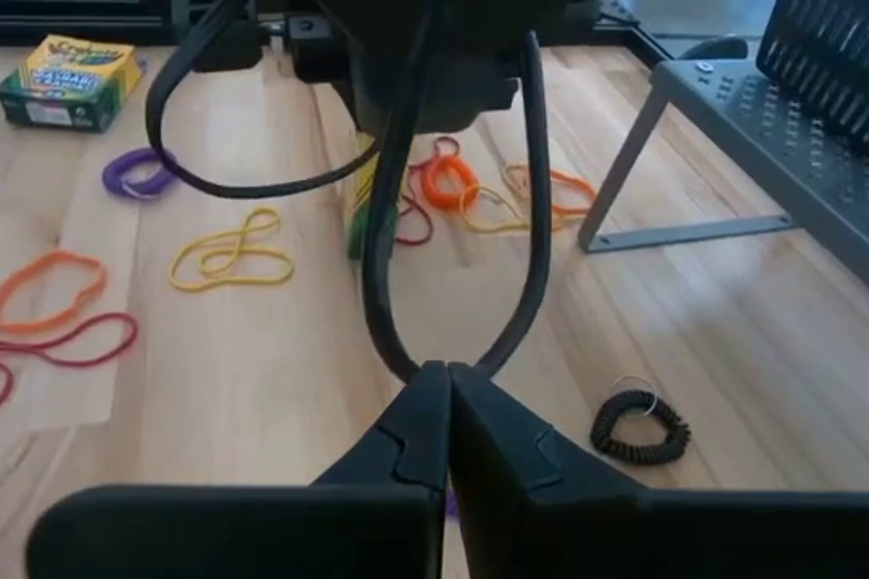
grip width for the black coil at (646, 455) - 1.9 in
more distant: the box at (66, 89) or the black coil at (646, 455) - the box
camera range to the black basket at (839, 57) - 9.1 in
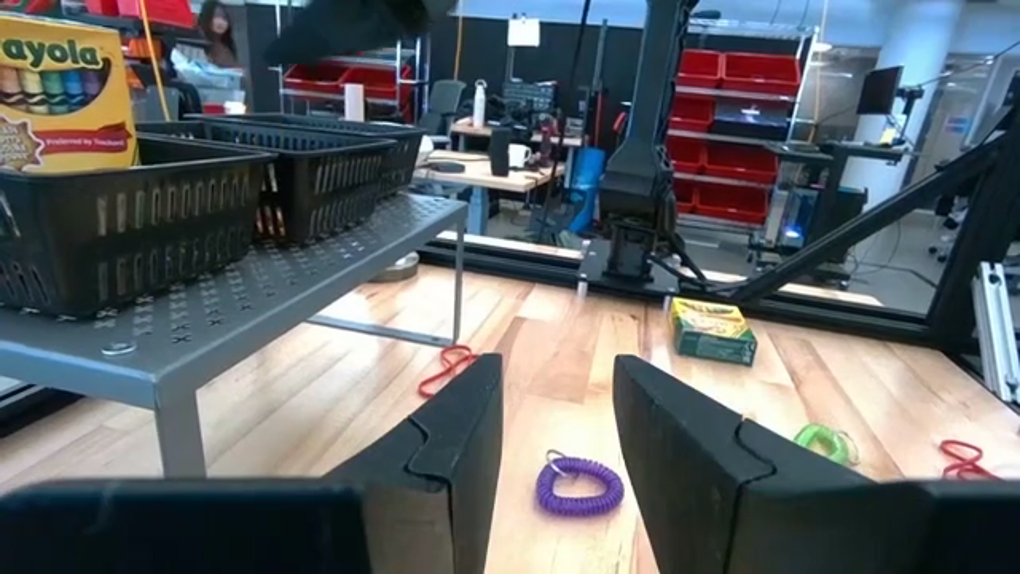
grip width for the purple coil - 2.1 in
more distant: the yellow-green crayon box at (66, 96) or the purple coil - the purple coil
